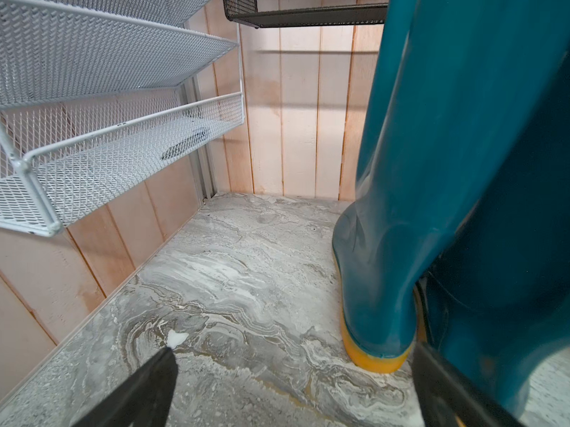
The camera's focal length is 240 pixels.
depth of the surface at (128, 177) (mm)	211
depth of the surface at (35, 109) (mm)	238
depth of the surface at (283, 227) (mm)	380
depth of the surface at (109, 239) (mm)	338
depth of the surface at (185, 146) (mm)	297
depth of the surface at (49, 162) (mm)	148
